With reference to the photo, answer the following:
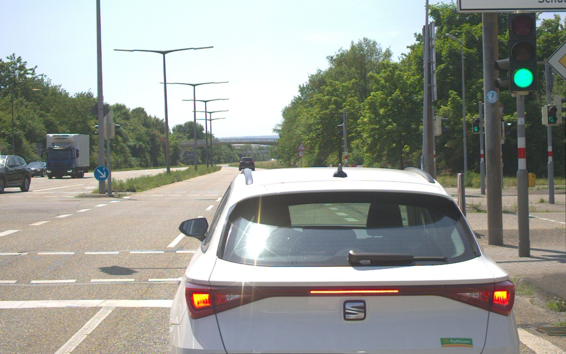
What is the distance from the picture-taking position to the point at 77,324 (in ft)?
30.3

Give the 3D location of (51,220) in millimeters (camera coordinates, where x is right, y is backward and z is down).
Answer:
(-5493, -24153, 1114)

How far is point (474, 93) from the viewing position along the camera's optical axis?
163ft

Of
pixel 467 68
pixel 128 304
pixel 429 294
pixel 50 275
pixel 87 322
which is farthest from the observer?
pixel 467 68

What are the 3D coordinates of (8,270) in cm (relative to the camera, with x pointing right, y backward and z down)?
(-364, -1348, 129)

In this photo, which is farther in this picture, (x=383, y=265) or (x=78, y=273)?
(x=78, y=273)

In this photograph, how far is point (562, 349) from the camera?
786 cm

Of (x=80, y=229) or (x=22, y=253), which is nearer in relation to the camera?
(x=22, y=253)

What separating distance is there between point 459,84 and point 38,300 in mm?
52364

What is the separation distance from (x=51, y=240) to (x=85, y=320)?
9.26 meters

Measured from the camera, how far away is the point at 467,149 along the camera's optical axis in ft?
195

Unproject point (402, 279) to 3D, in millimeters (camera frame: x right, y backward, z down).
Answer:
(520, -4342, 454)

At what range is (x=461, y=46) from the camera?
6021 cm

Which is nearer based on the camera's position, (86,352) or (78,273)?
(86,352)

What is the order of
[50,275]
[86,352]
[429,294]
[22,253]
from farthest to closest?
[22,253]
[50,275]
[86,352]
[429,294]

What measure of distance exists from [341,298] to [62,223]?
1954 cm

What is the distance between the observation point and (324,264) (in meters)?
4.41

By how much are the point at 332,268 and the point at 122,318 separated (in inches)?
215

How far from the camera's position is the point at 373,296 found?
4.24m

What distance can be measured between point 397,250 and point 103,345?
13.9 feet

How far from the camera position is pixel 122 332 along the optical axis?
8.77 meters

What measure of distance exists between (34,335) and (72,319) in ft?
2.86

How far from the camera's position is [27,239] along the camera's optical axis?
18.7 metres
